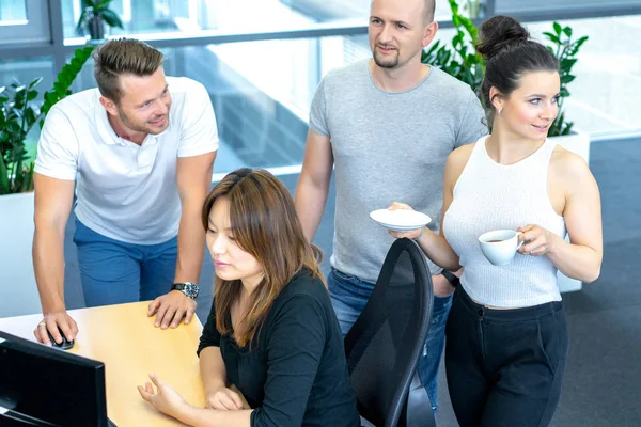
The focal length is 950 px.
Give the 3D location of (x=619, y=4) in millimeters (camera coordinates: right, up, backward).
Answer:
(1982, 1386, -6309)

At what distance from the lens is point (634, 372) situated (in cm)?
364

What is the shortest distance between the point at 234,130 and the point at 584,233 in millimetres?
3985

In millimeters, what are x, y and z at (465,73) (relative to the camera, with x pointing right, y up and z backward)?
(728, 707, -4781)

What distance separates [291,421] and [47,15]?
12.7ft

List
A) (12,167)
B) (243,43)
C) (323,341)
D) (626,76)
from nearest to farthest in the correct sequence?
(323,341)
(12,167)
(243,43)
(626,76)

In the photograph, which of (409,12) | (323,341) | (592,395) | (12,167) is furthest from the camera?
(12,167)

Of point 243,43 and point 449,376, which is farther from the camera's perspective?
point 243,43

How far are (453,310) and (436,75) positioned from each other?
675 mm

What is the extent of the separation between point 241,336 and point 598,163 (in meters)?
4.48

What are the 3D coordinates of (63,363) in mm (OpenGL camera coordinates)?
(-421, -246, -1559)

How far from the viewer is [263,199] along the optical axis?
2.00 m

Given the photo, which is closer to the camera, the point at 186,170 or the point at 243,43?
the point at 186,170

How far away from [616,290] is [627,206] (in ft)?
3.67

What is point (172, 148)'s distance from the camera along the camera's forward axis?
282 cm

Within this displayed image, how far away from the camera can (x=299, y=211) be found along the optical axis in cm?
280

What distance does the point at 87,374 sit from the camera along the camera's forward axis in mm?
1550

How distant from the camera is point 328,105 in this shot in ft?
8.75

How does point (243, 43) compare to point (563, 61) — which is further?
point (243, 43)

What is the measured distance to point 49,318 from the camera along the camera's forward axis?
244cm

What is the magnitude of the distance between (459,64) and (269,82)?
1.36 m

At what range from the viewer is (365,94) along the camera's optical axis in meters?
2.62

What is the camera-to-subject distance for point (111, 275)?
2.85 m
